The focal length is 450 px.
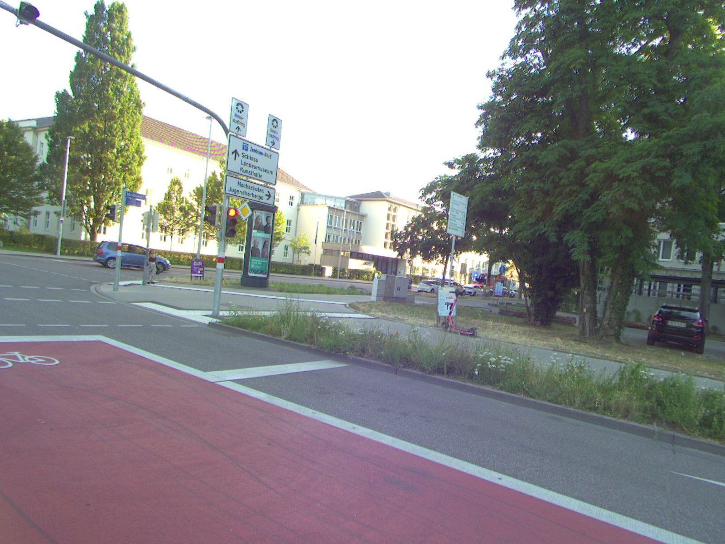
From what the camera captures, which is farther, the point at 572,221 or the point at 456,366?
the point at 572,221

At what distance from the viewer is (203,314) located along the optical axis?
13.0 meters

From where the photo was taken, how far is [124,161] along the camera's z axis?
39289 millimetres

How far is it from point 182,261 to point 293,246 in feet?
67.0

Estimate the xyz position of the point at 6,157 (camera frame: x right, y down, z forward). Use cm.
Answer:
(-2847, -875, 3745)

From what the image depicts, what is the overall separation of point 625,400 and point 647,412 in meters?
0.32

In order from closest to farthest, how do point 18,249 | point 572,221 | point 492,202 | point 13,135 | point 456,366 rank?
point 456,366 < point 572,221 < point 492,202 < point 18,249 < point 13,135

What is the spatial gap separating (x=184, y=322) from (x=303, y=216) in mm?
66150

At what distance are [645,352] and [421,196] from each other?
1104 inches

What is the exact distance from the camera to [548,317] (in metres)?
20.2

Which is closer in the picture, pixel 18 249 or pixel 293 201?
pixel 18 249

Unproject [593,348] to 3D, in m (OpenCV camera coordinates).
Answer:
(6.53, 2.07, 12.30)

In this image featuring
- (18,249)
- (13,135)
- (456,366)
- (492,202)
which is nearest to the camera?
(456,366)

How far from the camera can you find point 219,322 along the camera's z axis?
38.6ft

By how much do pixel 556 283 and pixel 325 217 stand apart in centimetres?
5649

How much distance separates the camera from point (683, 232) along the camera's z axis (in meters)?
12.3

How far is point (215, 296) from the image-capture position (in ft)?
59.3

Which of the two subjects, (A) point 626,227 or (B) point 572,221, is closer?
(A) point 626,227

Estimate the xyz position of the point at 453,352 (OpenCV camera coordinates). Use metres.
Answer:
(1.66, 1.40, 8.04)

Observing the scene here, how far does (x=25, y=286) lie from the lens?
47.7 ft

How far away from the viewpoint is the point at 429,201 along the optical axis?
1652 inches

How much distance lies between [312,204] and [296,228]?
16.7ft

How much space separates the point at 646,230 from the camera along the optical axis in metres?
14.5
